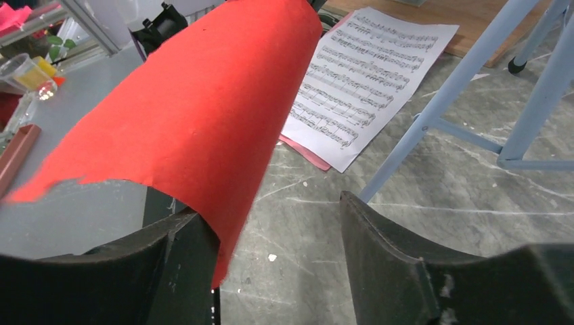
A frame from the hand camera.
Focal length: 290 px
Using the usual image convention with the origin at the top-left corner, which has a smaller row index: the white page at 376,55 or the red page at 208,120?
the white page
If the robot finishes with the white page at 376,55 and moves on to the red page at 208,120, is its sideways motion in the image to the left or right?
left
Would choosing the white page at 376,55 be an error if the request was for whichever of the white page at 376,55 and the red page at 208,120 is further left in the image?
yes
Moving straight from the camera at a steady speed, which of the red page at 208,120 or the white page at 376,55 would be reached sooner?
the red page
